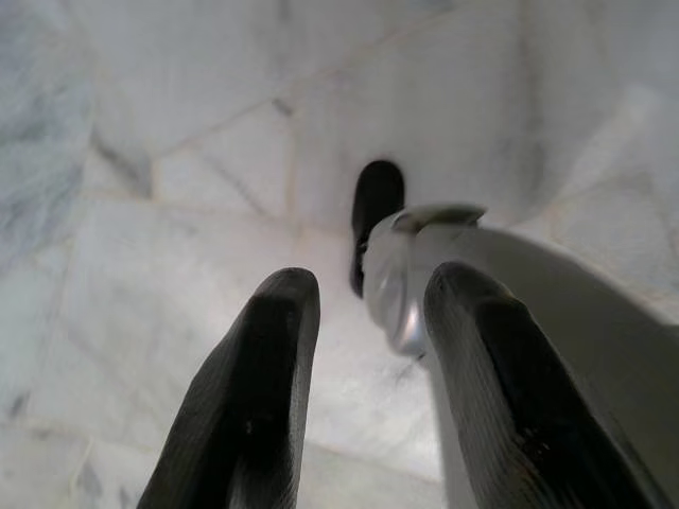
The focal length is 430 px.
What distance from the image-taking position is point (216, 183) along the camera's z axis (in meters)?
0.631

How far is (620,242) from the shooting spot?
2.106 ft

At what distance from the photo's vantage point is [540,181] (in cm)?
63.4

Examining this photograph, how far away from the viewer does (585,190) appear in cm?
63.5

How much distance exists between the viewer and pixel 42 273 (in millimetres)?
656

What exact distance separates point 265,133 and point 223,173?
0.085m

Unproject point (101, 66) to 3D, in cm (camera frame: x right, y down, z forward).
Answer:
(-34.7, -26.6, 61.5)

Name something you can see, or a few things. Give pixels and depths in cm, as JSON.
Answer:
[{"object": "floor tiles", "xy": [159, 159], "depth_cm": 62.9}]

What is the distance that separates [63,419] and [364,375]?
486mm

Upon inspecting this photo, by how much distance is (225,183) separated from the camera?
63.0 centimetres

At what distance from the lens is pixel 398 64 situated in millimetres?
618

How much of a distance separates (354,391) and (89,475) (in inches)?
17.84

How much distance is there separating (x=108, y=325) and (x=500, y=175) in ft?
2.082

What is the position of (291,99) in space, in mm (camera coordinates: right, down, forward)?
(-75, -217, 613)

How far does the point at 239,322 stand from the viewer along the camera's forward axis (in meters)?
0.074
